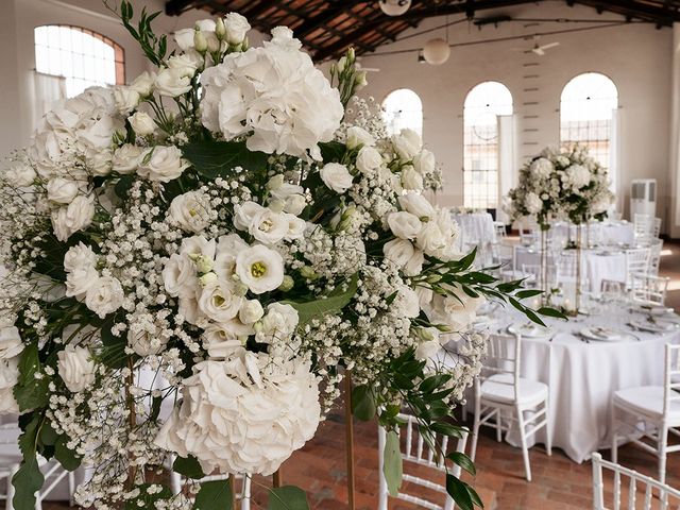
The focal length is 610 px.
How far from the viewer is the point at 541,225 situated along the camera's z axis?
15.2 feet

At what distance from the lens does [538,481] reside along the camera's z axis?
3.76m

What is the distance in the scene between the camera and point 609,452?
4227 mm

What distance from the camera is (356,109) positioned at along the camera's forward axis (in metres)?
1.15

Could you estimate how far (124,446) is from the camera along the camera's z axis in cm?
83

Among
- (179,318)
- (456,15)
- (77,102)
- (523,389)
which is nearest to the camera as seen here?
(179,318)

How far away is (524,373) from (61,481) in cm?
299

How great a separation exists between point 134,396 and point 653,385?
4156 mm

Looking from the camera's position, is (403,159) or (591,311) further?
(591,311)

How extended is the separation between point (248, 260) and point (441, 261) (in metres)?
0.36

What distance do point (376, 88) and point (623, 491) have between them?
1594cm

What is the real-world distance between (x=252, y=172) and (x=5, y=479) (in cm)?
318

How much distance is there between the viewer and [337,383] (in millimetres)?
930

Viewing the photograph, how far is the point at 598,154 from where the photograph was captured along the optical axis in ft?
52.5

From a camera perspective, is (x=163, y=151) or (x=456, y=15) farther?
(x=456, y=15)

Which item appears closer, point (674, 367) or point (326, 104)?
point (326, 104)

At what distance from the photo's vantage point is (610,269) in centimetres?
816

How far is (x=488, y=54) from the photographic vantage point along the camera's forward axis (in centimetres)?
1659

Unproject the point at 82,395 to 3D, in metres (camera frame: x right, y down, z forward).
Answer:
(-0.36, 0.20, 0.84)

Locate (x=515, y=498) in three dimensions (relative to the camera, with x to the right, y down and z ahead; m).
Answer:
(1.02, 1.42, 3.55)

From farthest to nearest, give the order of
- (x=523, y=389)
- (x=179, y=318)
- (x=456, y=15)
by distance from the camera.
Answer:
(x=456, y=15) > (x=523, y=389) > (x=179, y=318)

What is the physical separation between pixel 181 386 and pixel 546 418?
12.3 ft

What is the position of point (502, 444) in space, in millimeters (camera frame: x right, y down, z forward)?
(1148, 1344, 4312)
